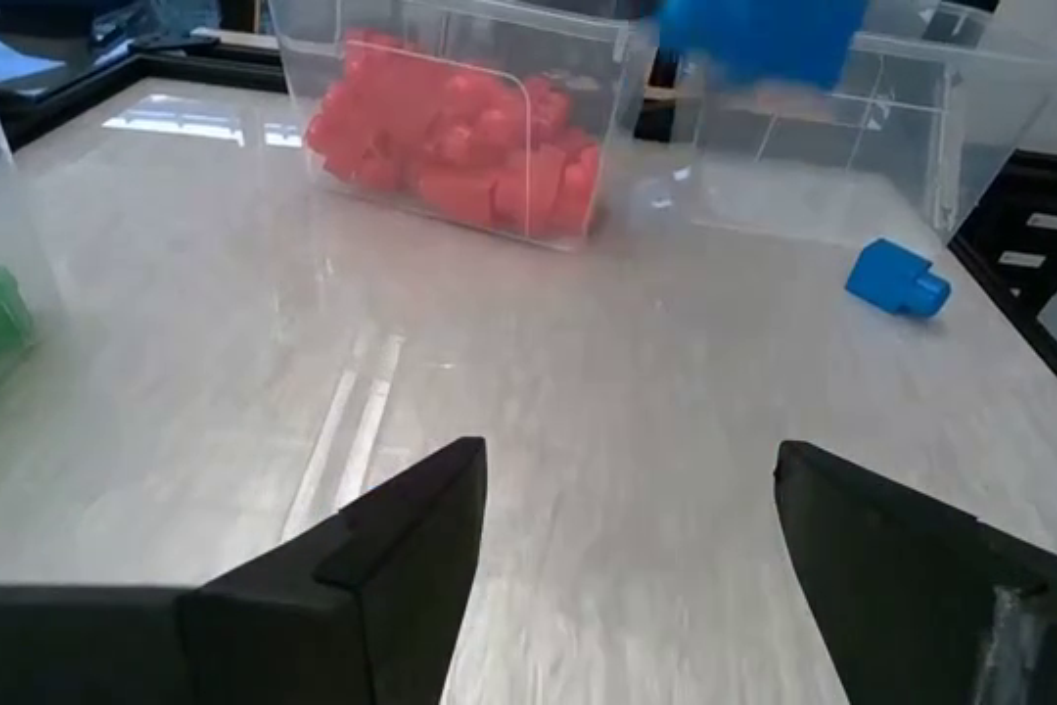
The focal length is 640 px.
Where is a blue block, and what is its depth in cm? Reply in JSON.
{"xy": [891, 281], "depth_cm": 41.7}
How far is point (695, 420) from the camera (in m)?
0.324
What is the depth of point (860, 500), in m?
0.078
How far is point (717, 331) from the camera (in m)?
0.384
